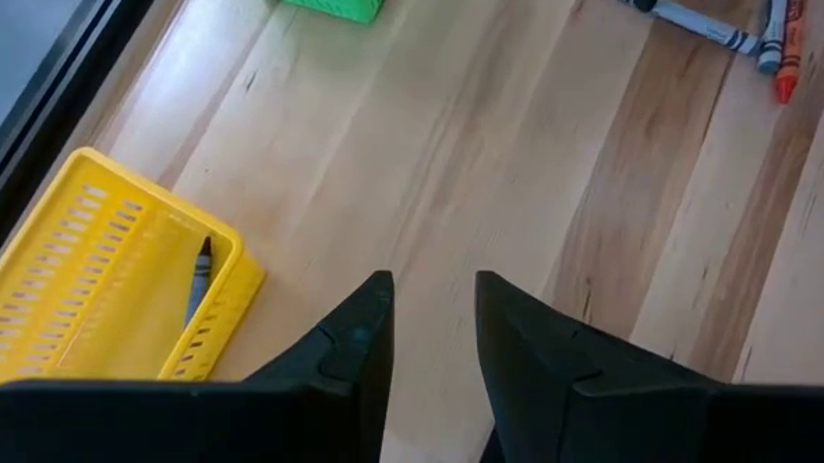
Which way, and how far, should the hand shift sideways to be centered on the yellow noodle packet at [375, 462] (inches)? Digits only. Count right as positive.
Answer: yellow noodle packet not found
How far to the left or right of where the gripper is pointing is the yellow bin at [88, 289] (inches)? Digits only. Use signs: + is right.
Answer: -7.4
